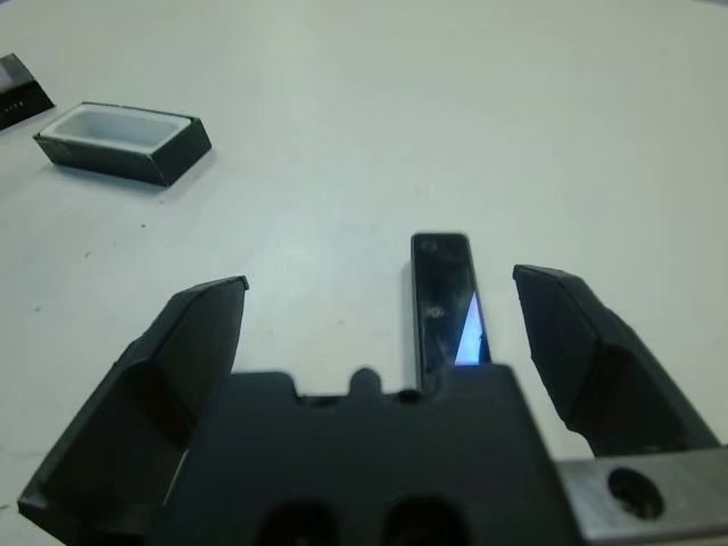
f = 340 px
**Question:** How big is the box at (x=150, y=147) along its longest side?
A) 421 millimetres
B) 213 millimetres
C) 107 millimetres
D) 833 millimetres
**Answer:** C

